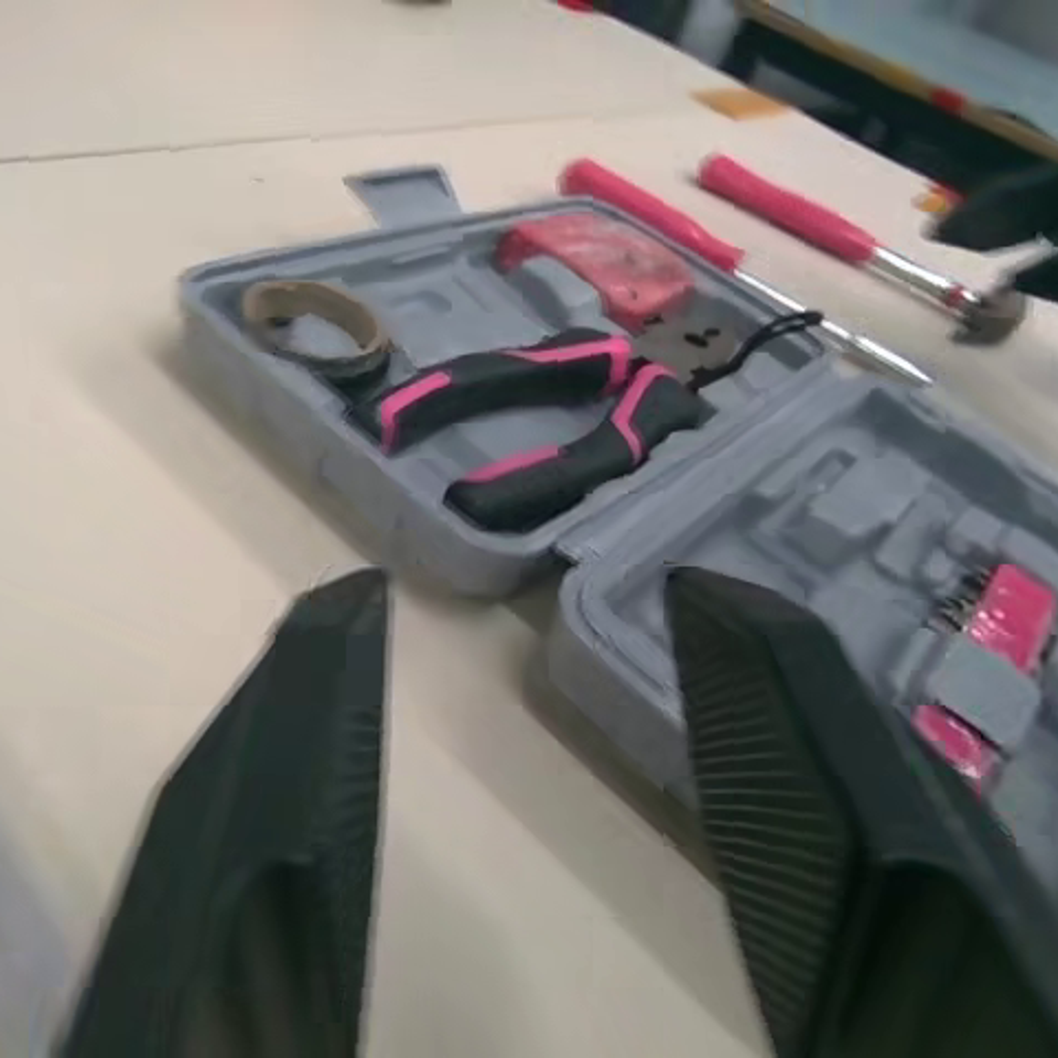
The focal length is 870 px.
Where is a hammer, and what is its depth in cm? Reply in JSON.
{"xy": [988, 318], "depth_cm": 40.5}
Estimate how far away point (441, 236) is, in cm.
27.7
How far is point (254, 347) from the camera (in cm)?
20.2
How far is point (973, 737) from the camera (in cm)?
17.1
